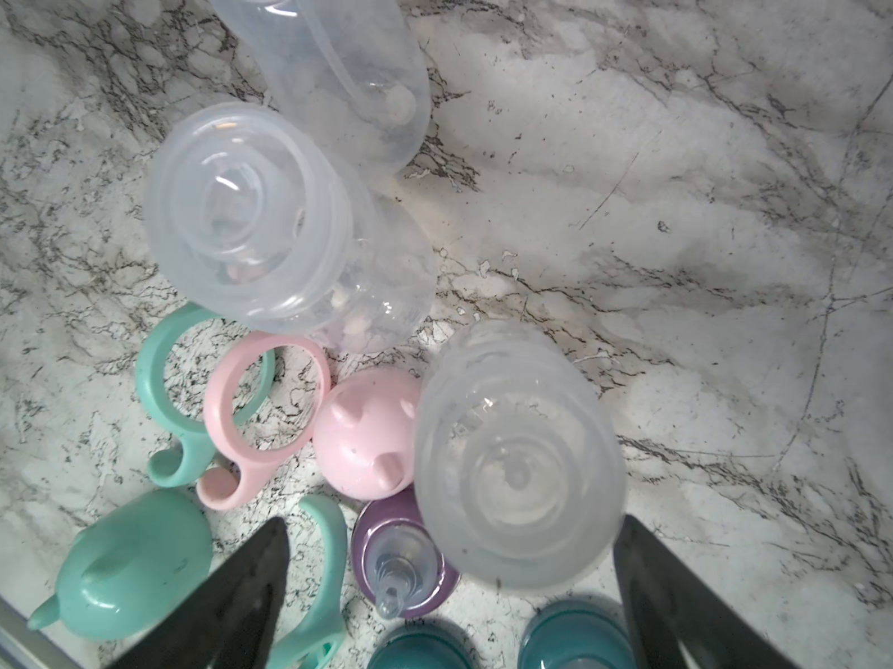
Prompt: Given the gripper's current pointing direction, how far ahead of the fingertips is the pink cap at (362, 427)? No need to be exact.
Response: Around 8cm

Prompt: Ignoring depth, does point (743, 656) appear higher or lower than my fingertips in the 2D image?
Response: Lower

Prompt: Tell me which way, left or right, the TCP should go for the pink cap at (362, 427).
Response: Left

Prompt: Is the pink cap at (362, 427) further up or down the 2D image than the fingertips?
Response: Up

